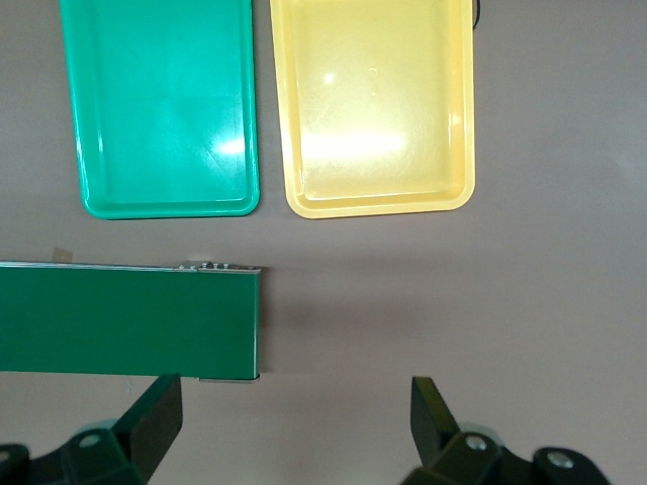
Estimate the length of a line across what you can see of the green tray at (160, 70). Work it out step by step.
Actual span ≈ 25.3 cm
Edges: (72, 111), (254, 103)
Apparent span = √((254 - 72)² + (111 - 103)²) = 182 px
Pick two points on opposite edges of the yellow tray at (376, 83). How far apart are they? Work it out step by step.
Actual span ≈ 26.5 cm
Edges: (279, 109), (472, 106)
Apparent span = √((472 - 279)² + (109 - 106)²) = 193 px
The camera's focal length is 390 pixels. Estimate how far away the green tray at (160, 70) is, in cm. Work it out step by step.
Depth = focal length × actual span / apparent span = 390 × 25.3 / 182 = 54.2 cm
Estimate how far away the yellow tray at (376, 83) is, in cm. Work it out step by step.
Depth = focal length × actual span / apparent span = 390 × 26.5 / 193 = 53.5 cm
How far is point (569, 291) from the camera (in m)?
0.591
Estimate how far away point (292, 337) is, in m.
0.600
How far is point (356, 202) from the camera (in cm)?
56.5
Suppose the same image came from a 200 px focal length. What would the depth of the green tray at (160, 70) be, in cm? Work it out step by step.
Depth = focal length × actual span / apparent span = 200 × 25.3 / 182 = 27.8 cm
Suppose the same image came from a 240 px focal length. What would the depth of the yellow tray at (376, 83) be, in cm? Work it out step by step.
Depth = focal length × actual span / apparent span = 240 × 26.5 / 193 = 33.0 cm
